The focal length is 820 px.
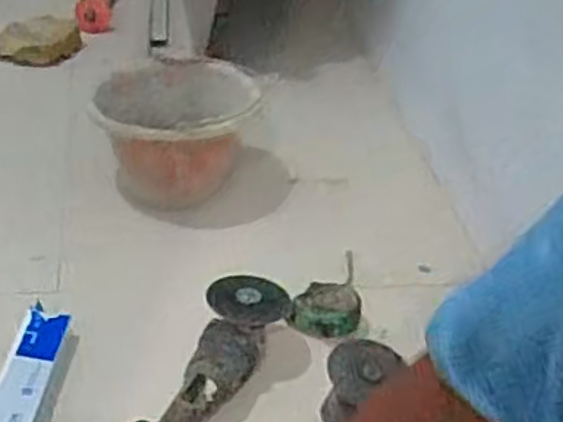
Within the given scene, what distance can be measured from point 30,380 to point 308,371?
34.2 centimetres

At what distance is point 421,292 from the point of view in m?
1.179

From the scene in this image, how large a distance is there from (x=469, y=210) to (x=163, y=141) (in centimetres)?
56.2

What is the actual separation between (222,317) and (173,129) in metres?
0.321

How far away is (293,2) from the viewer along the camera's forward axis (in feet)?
5.135

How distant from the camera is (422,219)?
1.457m

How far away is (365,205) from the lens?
140.6 centimetres

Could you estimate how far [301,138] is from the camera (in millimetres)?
1320

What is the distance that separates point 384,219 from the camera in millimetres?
1424

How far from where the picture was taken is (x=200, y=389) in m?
0.913

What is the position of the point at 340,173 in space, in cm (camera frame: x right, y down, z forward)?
(8.1, -5.5, 137.3)

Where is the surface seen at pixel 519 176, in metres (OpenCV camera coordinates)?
(0.365, -0.048, 1.507)

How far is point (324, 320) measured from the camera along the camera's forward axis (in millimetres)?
1084

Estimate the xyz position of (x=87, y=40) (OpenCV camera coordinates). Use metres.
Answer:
(-0.418, -0.367, 1.765)

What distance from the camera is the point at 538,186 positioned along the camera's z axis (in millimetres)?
1505
